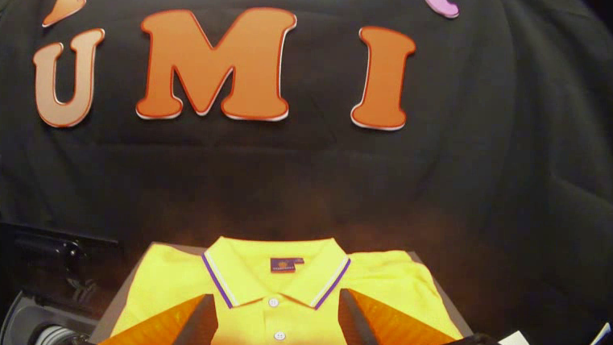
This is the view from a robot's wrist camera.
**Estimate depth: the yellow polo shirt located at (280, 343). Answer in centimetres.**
17.6 centimetres

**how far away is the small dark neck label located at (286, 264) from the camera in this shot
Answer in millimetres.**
282 millimetres

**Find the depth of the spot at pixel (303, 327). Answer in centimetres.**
19.6 centimetres

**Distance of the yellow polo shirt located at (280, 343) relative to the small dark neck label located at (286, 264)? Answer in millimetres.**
116 millimetres

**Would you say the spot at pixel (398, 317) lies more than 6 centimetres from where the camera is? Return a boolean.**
true

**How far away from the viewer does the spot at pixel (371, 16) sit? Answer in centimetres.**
55.9 centimetres

